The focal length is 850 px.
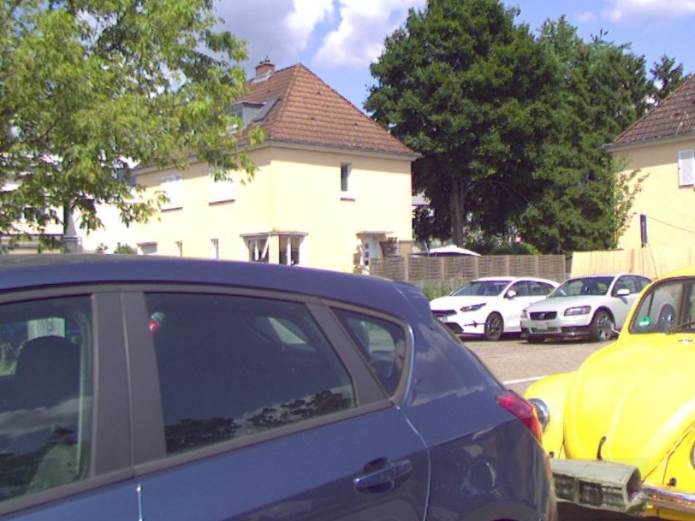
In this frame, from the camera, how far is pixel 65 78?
9.05 metres

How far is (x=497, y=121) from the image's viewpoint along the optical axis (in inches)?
1515

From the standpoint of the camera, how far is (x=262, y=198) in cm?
3302

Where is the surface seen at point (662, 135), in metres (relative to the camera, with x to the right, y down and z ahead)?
(12.42, -4.74, 34.16)

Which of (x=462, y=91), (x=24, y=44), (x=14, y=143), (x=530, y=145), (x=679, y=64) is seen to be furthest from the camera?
(x=679, y=64)

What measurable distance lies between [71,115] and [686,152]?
29691 millimetres

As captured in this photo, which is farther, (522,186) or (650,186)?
(522,186)

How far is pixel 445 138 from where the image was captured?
124ft

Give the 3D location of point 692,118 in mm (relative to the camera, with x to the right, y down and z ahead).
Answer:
(13475, -5360, 33803)

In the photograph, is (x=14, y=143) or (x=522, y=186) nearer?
(x=14, y=143)

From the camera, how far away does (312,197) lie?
3382cm

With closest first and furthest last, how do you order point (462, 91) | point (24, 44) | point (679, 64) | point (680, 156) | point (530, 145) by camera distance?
1. point (24, 44)
2. point (680, 156)
3. point (462, 91)
4. point (530, 145)
5. point (679, 64)

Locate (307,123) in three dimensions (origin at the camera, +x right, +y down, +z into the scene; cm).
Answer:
(-162, -536, 3443)

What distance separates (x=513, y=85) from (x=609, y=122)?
1686 centimetres

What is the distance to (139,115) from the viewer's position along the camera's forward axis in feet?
34.1

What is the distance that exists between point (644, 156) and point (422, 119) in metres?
11.5

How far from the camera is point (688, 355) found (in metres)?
4.72

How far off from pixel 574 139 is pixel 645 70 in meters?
5.64

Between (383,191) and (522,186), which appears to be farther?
(522,186)

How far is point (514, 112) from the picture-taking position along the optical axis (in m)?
38.1

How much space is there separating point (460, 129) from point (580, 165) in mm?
20757

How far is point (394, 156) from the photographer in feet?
120

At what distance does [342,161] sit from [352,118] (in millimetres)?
2463
